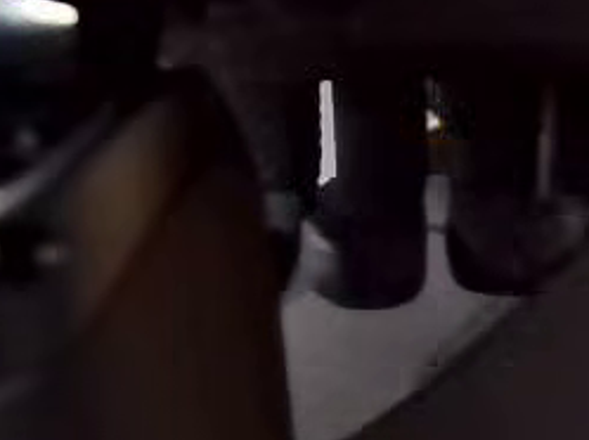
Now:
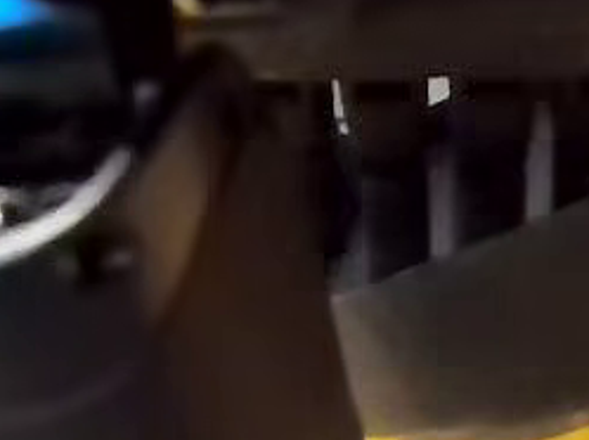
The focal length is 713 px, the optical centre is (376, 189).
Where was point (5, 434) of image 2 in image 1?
on the gripper
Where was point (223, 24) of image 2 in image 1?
on the gripper
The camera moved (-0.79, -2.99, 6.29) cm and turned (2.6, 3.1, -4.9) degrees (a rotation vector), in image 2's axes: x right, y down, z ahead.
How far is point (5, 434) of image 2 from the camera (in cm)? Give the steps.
Match in image 1: it moves with the camera, so can't triangulate
Depth by eye ≈ 5.1 cm
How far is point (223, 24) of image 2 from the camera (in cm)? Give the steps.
Match in image 1: it moves with the camera, so can't triangulate
Depth by eye ≈ 6.0 cm
